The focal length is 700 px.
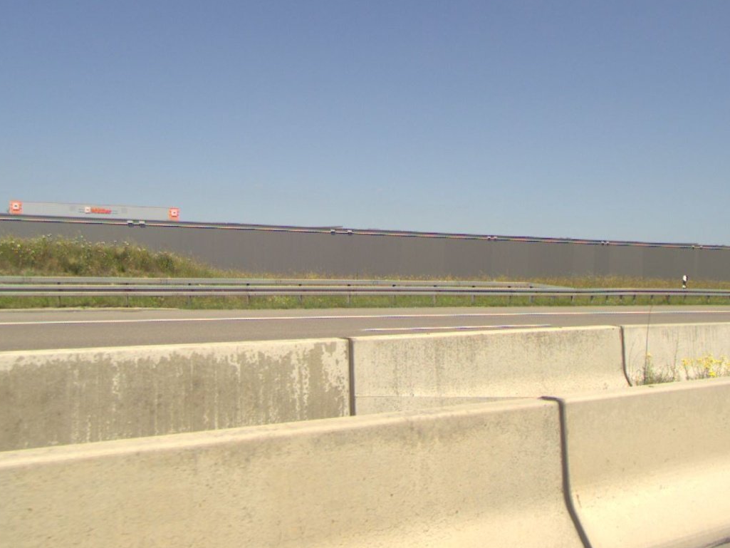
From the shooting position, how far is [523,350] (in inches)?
274

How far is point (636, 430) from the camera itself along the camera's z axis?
407 cm

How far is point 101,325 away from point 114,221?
51.9m

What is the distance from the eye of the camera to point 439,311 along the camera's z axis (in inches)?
832

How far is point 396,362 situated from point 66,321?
1109 centimetres

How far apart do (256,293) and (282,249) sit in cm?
4771

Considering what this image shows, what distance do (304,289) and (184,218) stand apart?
4494 cm

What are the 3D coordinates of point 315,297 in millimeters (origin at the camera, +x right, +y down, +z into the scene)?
(-1818, 806, 25037)

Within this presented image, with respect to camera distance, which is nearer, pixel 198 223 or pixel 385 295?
pixel 385 295

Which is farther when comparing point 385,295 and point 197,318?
point 385,295

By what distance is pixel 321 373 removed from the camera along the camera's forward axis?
5.59 metres

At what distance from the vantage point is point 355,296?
2770 cm

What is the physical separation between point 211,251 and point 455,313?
5115 cm

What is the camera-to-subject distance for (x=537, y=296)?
30.6 meters

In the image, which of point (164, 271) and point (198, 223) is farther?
point (198, 223)

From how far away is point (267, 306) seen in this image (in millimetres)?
21411

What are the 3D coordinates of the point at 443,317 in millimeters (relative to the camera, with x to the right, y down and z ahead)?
(1984, 1087, 18372)

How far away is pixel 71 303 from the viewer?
1963 centimetres

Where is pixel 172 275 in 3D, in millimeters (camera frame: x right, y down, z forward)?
(-6092, 42, 21706)

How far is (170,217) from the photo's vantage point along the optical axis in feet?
214

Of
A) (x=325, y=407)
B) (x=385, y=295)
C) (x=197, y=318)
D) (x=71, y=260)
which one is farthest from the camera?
(x=385, y=295)

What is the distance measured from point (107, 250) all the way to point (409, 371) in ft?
66.4

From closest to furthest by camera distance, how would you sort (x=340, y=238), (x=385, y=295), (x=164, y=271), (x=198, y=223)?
(x=164, y=271) < (x=385, y=295) < (x=198, y=223) < (x=340, y=238)
